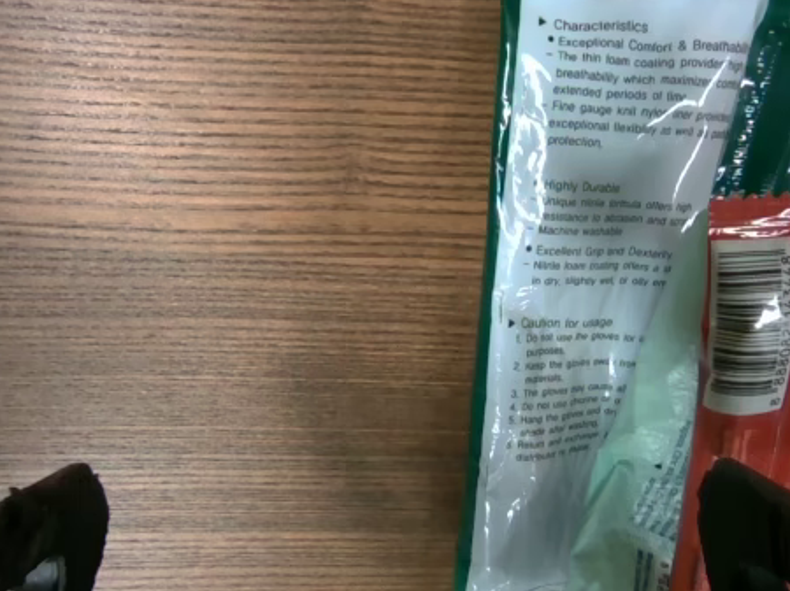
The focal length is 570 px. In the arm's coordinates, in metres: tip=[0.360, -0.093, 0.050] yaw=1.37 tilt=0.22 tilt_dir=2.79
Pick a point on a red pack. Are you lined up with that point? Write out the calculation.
Red pack: pixel (778, 276)
Going straight down, the gripper lands at: (393, 366)
Gap right in the image ≈ 0.066 m
Gap up in the image ≈ 0.036 m
Image right, in the arm's axes = (cos(yaw), sin(yaw)) = (cos(1.37), sin(1.37)) = (0.199, 0.980)
Image up, in the arm's axes = (-sin(yaw), cos(yaw)) = (-0.980, 0.199)
Move = gap right × image right + gap up × image up = 0.066 × (0.199, 0.980) + 0.036 × (-0.980, 0.199) = (-0.022, 0.072) m
New position = tip + move = (0.360, -0.093) + (-0.022, 0.072) = (0.338, -0.021) m
Distance to move = √((-0.022)² + 0.072²) = 0.075 m
Lined up (within 0.02 m)? 0.075 ≥ 0.02, so no
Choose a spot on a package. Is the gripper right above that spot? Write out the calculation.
Package: pixel (622, 65)
Going straight down, the gripper lands at: (393, 366)
Gap right in the image ≈ 0.049 m
Gap up in the image ≈ 0.075 m
Image right, in the arm's axes = (cos(yaw), sin(yaw)) = (cos(1.37), sin(1.37)) = (0.199, 0.980)
Image up, in the arm's axes = (-sin(yaw), cos(yaw)) = (-0.980, 0.199)
Move = gap right × image right + gap up × image up = 0.049 × (0.199, 0.980) + 0.075 × (-0.980, 0.199) = (-0.064, 0.063) m
New position = tip + move = (0.360, -0.093) + (-0.064, 0.063) = (0.296, -0.030) m
Distance to move = √((-0.064)² + 0.063²) = 0.090 m
Lined up (within 0.02 m)? 0.090 ≥ 0.02, so no
